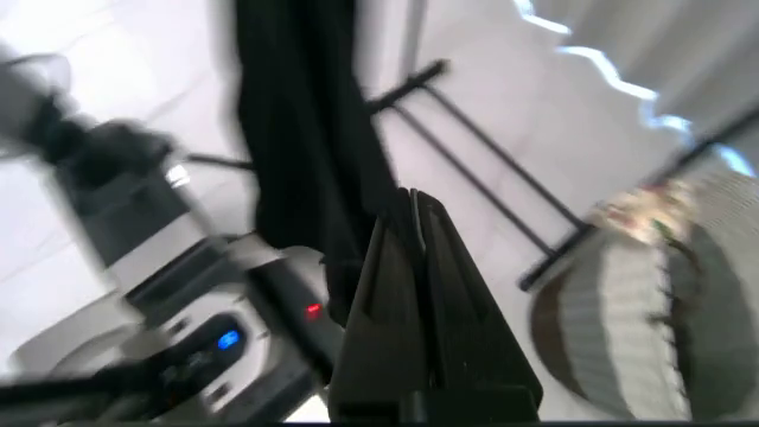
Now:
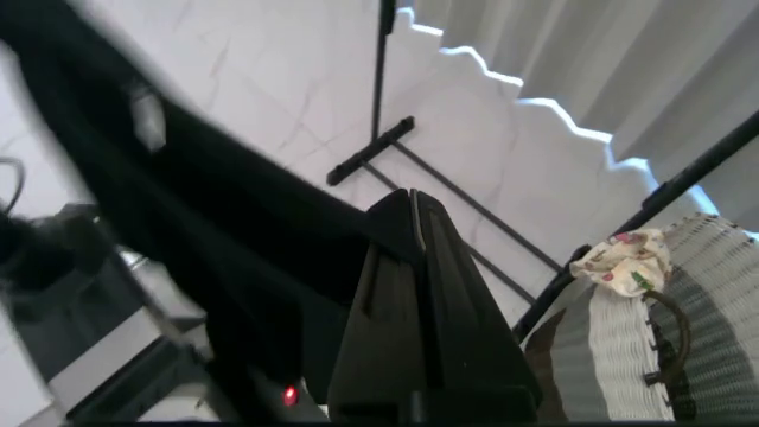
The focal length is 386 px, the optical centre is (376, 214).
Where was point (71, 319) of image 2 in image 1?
[125, 216]
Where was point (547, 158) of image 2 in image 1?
[580, 112]
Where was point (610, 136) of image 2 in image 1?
[652, 93]
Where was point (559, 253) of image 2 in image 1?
[580, 207]
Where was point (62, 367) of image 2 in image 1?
[121, 254]
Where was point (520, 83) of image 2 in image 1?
[564, 31]
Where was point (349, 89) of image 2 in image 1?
[383, 25]
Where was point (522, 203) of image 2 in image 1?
[549, 155]
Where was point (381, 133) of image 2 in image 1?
[415, 72]
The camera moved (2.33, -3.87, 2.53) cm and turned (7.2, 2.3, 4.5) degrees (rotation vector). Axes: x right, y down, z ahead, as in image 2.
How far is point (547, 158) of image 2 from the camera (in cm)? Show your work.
Match in image 1: (580, 112)
Lens distortion: small
Corrected for the turn = (580, 112) rotated by (-7.2, -2.3, -4.5) degrees = (549, 150)
Parallax in y = 150 − 158 = -8 px, too small to triangulate
Estimated depth ≈ 137.8 cm
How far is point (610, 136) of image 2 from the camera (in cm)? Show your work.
Match in image 1: (652, 93)
Lens distortion: small
Corrected for the turn = (652, 93) rotated by (-7.2, -2.3, -4.5) degrees = (613, 128)
Parallax in y = 128 − 136 = -8 px, too small to triangulate
Estimated depth ≈ 142.4 cm
